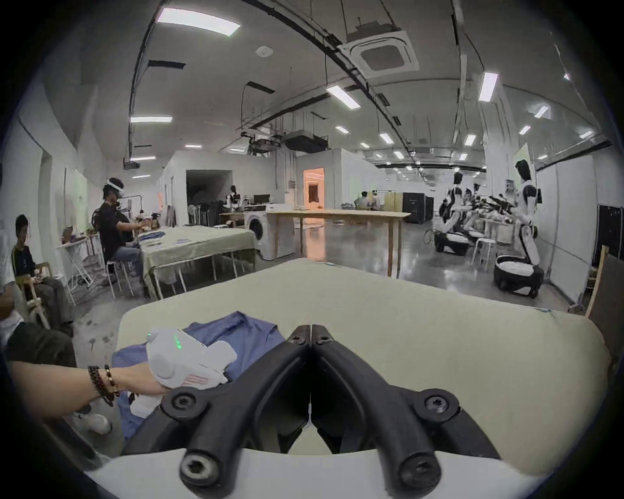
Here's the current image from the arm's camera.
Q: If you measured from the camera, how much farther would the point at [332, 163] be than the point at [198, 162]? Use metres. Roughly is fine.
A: About 1.4 m.
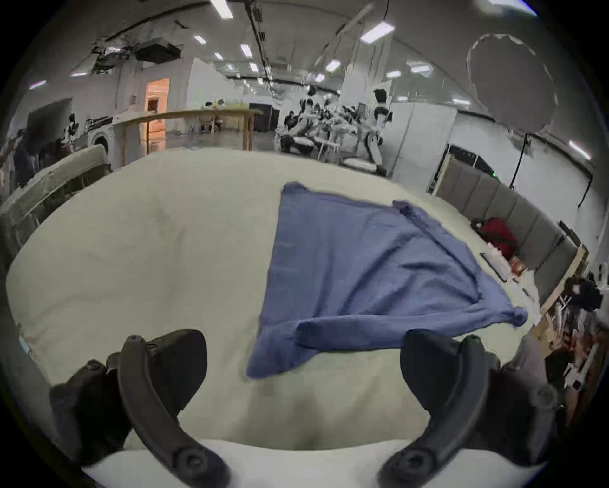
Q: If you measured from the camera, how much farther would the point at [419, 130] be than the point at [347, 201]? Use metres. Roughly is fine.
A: About 1.9 m.
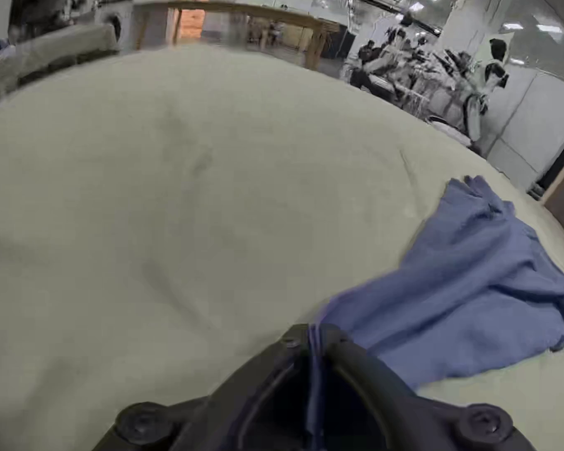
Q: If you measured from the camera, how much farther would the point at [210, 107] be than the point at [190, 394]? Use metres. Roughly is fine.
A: About 0.2 m.
